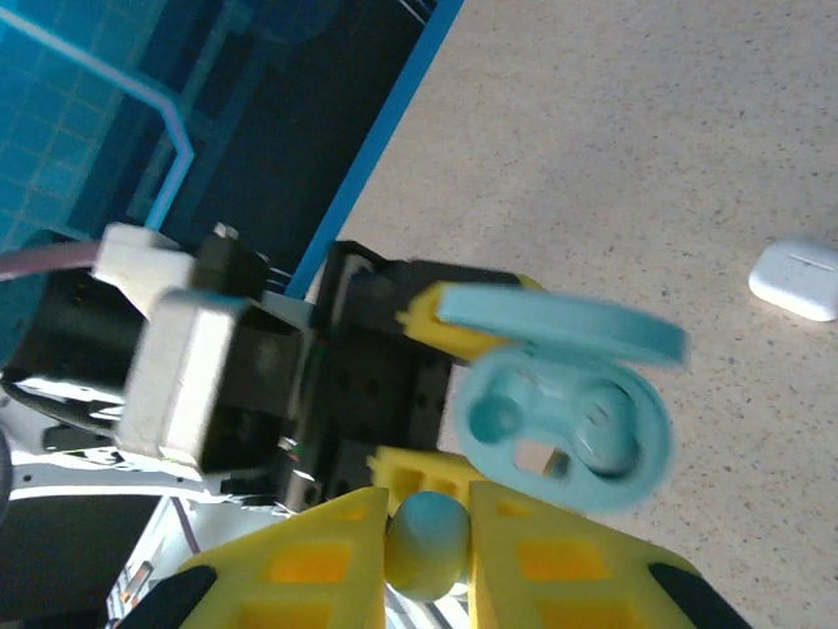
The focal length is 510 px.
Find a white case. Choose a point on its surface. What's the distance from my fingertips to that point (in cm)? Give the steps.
Where the fingertips would meet: pixel (428, 510), depth: about 9.3 cm
White case: pixel (794, 278), depth: about 33.0 cm
Ahead = object depth - fingertip depth = 33.0 - 9.3 = 23.7 cm
Right of the fingertips: about 24.2 cm
Down from the fingertips: about -6.1 cm
Distance = sqrt(ahead^2 + right^2 + down^2) = sqrt(23.7^2 + 24.2^2 + (-6.1)^2) = 34.4 cm
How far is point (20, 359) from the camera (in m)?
0.17
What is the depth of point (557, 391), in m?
0.14
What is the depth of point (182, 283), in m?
0.13
